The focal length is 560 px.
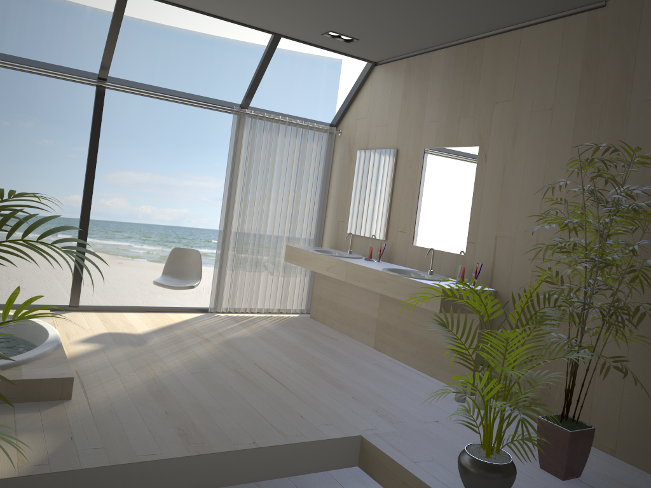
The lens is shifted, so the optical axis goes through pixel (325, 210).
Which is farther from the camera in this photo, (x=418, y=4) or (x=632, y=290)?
(x=418, y=4)

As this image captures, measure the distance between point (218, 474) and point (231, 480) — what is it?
8cm

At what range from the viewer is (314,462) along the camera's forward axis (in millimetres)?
2953

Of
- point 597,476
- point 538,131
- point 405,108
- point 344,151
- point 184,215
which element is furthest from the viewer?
point 184,215

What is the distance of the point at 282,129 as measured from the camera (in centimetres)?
591

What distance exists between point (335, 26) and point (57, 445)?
12.1ft

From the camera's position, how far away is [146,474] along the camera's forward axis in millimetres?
2509

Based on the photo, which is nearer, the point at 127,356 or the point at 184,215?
the point at 127,356

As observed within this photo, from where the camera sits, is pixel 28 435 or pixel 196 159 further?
pixel 196 159

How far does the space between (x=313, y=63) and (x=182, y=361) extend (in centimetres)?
1336

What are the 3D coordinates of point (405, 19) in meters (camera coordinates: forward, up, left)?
(4.39, 1.49, -0.63)

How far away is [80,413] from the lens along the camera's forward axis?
292cm

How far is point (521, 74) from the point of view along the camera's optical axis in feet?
13.5

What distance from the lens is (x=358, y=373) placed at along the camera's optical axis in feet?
14.0

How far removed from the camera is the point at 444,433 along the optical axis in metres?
3.29

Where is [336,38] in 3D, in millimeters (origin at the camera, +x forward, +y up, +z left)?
(5121, 1564, -101)

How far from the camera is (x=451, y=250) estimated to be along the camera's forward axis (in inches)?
180

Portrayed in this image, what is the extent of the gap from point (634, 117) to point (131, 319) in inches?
167

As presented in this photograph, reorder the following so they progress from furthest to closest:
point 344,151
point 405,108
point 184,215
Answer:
point 184,215 > point 344,151 > point 405,108

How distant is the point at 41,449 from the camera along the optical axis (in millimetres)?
2496

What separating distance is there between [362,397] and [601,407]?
145 cm

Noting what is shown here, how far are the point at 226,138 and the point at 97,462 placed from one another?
13813 millimetres

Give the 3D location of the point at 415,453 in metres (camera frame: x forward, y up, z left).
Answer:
(2.95, -1.28, -0.47)
